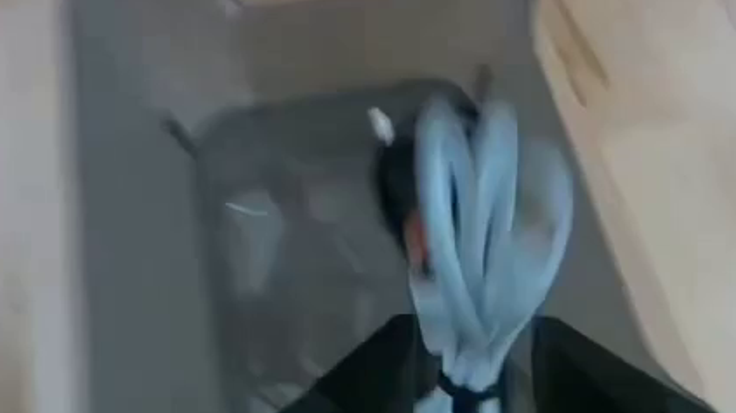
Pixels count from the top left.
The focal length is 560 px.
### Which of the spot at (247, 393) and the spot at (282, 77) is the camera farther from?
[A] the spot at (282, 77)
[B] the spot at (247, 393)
[A]

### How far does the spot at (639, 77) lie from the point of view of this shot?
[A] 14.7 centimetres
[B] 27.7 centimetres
[B]

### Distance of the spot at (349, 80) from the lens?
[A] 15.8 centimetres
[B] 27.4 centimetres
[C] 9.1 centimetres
[B]

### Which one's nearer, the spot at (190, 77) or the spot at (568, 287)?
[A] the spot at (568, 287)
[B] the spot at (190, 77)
[A]

